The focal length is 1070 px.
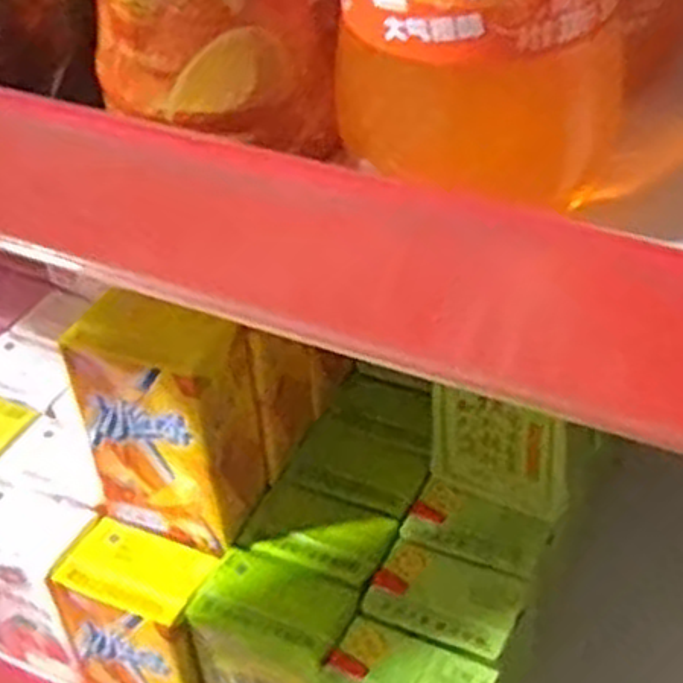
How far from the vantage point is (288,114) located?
0.25m

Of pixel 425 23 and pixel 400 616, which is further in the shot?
pixel 400 616

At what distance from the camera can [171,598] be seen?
1.512ft

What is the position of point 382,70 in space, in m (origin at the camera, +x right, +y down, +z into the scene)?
(0.009, -0.057, 0.225)

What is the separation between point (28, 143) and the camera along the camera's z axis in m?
0.27

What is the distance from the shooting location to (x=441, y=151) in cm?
23.4

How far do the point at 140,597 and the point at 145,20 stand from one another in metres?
0.30

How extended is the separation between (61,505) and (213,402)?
0.11 metres

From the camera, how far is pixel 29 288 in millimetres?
638

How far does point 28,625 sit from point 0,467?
0.08 meters

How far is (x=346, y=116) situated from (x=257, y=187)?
0.03 meters

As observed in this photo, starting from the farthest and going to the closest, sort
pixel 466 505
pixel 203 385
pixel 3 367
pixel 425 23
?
pixel 3 367 > pixel 466 505 > pixel 203 385 > pixel 425 23

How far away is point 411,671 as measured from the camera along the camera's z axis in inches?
16.94

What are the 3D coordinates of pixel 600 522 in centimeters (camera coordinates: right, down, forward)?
(14.1, 9.9, 57.9)

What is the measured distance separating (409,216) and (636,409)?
6.0 centimetres

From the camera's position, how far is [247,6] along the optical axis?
230mm

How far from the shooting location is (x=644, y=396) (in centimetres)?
21.0

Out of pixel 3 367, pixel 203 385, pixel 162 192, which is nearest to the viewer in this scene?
pixel 162 192

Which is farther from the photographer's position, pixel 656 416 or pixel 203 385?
pixel 203 385

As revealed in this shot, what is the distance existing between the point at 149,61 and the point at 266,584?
0.28 m

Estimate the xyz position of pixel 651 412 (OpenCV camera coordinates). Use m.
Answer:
(0.062, 0.014, 0.211)

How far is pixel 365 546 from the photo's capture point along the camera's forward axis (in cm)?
47.7

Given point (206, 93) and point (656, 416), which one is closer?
point (656, 416)
